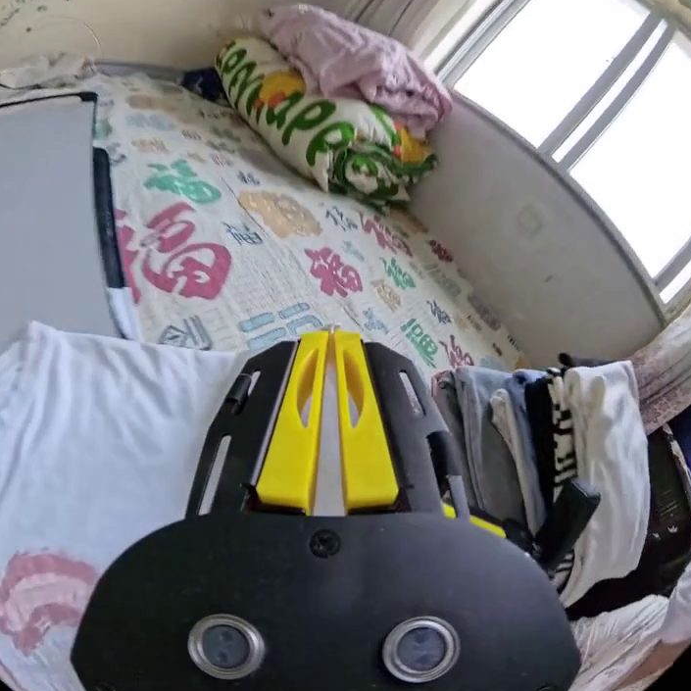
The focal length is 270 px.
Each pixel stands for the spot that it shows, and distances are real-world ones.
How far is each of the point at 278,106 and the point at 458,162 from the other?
748 mm

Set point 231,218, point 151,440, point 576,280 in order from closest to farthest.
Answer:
point 151,440, point 231,218, point 576,280

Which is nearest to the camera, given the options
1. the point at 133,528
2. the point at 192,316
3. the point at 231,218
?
the point at 133,528

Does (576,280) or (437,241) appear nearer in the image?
(576,280)

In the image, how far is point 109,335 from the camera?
0.720ft

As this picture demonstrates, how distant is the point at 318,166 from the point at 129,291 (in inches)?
26.98

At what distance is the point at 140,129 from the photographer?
46.1 centimetres

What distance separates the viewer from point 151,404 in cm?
21.4

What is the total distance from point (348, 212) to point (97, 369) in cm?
80.9

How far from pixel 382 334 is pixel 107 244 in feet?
1.551

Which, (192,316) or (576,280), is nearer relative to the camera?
(192,316)

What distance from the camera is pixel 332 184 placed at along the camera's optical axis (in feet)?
2.688

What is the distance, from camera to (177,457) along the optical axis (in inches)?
8.14

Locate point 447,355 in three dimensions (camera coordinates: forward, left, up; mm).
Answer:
(638, -245, -25)

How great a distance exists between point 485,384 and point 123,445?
1.589ft

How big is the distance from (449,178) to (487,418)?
1.037 m

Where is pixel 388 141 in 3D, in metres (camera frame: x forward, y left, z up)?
(0.766, -0.153, 0.680)

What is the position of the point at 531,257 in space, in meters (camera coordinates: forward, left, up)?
(0.907, -0.735, 0.332)

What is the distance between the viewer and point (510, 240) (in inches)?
37.13

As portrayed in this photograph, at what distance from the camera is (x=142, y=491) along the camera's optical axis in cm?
17.1

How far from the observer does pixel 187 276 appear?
0.335 meters

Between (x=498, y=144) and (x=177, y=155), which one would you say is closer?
(x=177, y=155)

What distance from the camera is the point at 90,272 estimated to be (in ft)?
0.761
